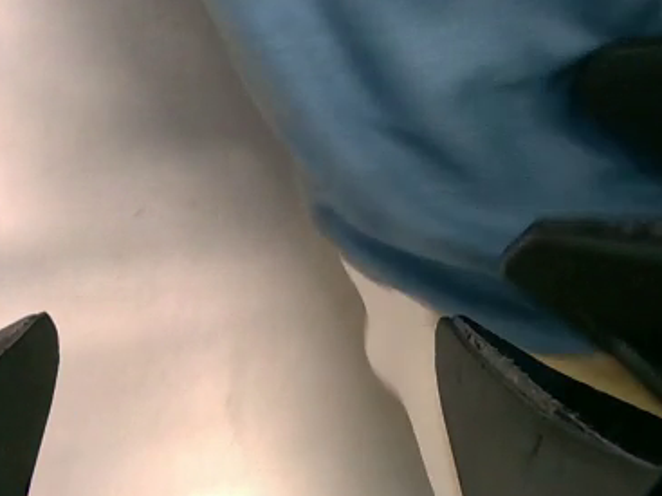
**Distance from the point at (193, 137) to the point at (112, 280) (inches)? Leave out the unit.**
2.7

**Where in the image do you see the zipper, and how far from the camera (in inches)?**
Not found

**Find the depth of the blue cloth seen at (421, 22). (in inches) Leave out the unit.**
5.5

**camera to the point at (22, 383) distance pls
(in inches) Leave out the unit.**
4.9

